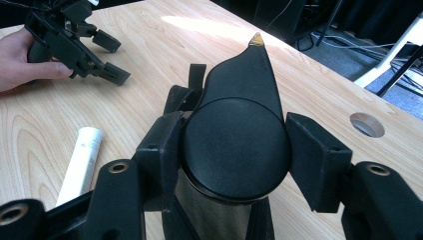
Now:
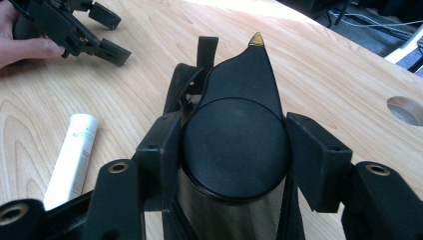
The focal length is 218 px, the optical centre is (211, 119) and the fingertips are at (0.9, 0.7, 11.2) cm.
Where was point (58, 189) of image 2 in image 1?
[69, 191]
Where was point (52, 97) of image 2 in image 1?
[59, 113]
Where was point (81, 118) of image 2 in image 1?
[88, 131]
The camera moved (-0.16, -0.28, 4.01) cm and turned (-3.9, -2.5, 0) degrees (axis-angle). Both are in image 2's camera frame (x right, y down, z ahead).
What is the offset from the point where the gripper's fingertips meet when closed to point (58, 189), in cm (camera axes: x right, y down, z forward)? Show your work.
Same point in image 1: (69, 191)
Lens distortion: small
Without the rotation = (69, 191) rotated by (3.9, 2.5, 0) degrees = (85, 173)
Parallax in x = 85 - 58 = 27 px
Pixels from centre = 85 - 211 = -126 px
Depth = (focal length * move right - pixels from centre * move ahead) / parallax = (218 * (-0.16) - (-126) * 4.01) / 27 = (-34.88 - (-505.26)) / 27 = 470.38 / 27 = 17.4 cm
Right of the camera ≈ -12.4 cm
Down from the camera ≈ 5.6 cm
From the fingertips = (right, down, depth) - fingertips = (-12.4, 5.6, 17.4) - (0.9, 0.7, 11.2) = (-13.3, 4.9, 6.2) cm
If I closed now, would that point be between the fingertips? no
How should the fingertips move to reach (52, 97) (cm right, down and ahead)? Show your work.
Same point in image 1: (59, 113)
Lens distortion: small
Without the rotation = (59, 113) rotated by (3.9, 2.5, 0) degrees = (72, 98)
Parallax in x = 72 - 52 = 20 px
Pixels from centre = 72 - 211 = -139 px
Depth = (focal length * move right - pixels from centre * move ahead) / parallax = (218 * (-0.16) - (-139) * 4.01) / 20 = (-34.88 - (-557.39)) / 20 = 522.51 / 20 = 26.1 cm
Right of the camera ≈ -19.3 cm
Down from the camera ≈ -2.7 cm
From the fingertips = (right, down, depth) - fingertips = (-19.3, -2.7, 26.1) - (0.9, 0.7, 11.2) = (-20.2, -3.4, 14.9) cm
If I closed now, would that point be between the fingertips? no
